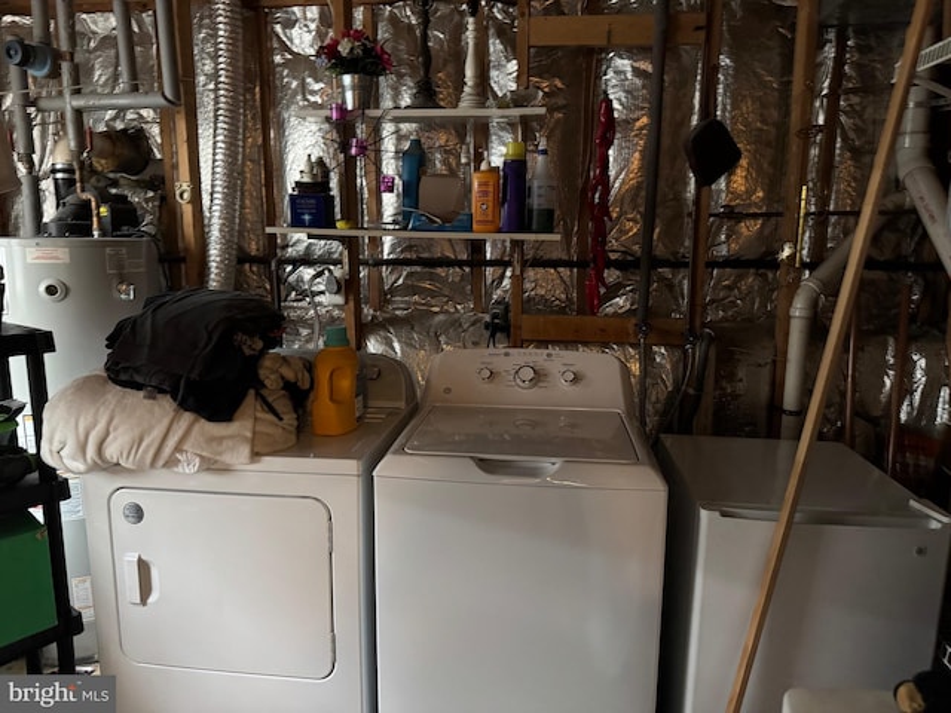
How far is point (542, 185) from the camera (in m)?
2.010
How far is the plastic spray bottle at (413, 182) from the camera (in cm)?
211.1
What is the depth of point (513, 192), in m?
2.002
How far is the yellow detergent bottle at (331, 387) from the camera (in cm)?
166.8
